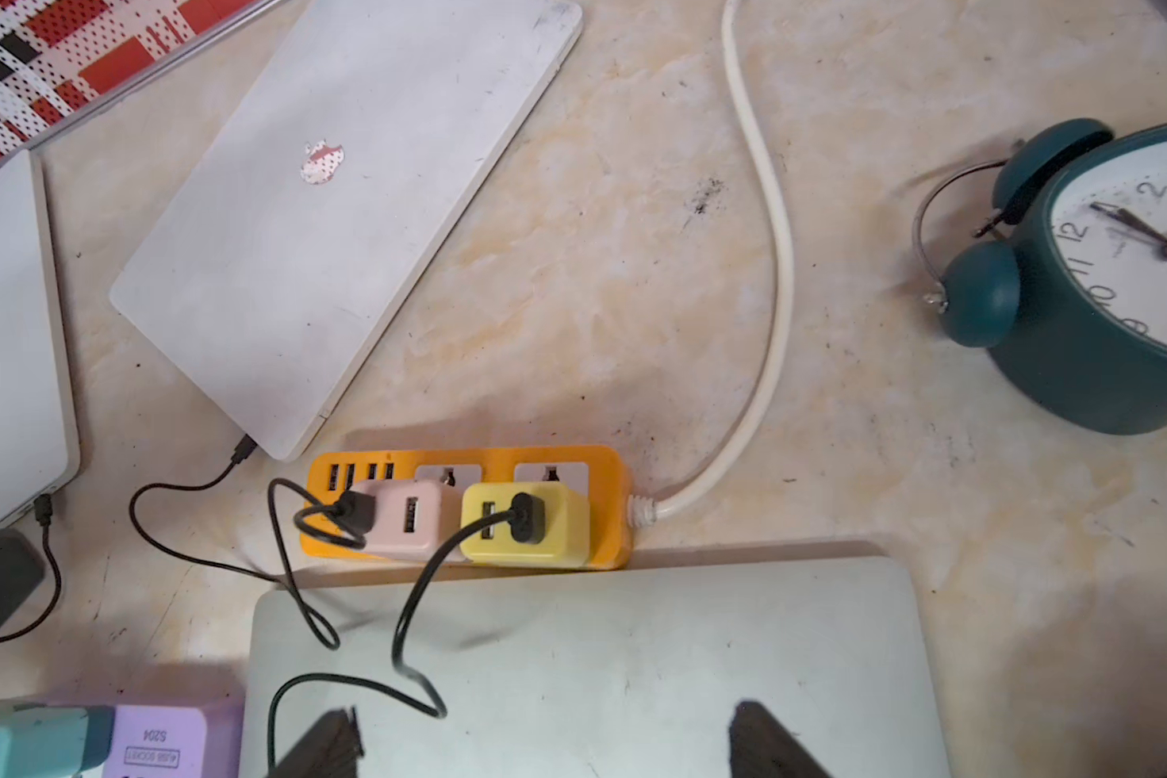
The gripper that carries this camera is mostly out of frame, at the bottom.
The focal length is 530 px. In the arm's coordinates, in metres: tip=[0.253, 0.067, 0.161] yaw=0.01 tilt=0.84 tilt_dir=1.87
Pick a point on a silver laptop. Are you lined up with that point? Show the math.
Silver laptop: pixel (594, 641)
Spot straight below the gripper: (638, 693)
Gap right in the image ~ -0.018 m
Gap up in the image ~ 0.018 m
Image right, in the arm's axes = (cos(yaw), sin(yaw)) = (cos(0.01), sin(0.01)) = (1.000, 0.010)
Image up, in the arm's axes = (-sin(yaw), cos(yaw)) = (-0.010, 1.000)
Move = gap right * image right + gap up * image up = -0.018 * (1.000, 0.010) + 0.018 * (-0.010, 1.000) = (-0.018, 0.018) m
Goal = tip + move = (0.253, 0.067) + (-0.018, 0.018) = (0.235, 0.085) m
Distance to move = sqrt((-0.018)**2 + 0.018**2) = 0.025 m
Lined up (within 0.02 m)? 0.025 >= 0.02, so no
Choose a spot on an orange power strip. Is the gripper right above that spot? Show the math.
Orange power strip: pixel (611, 492)
Spot straight below the gripper: (638, 693)
Gap right in the image ~ -0.005 m
Gap up in the image ~ 0.074 m
Image right, in the arm's axes = (cos(yaw), sin(yaw)) = (cos(0.01), sin(0.01)) = (1.000, 0.010)
Image up, in the arm's axes = (-sin(yaw), cos(yaw)) = (-0.010, 1.000)
Move = gap right * image right + gap up * image up = -0.005 * (1.000, 0.010) + 0.074 * (-0.010, 1.000) = (-0.006, 0.074) m
Goal = tip + move = (0.253, 0.067) + (-0.006, 0.074) = (0.247, 0.141) m
Distance to move = sqrt((-0.006)**2 + 0.074**2) = 0.074 m
Lined up (within 0.02 m)? 0.074 >= 0.02, so no
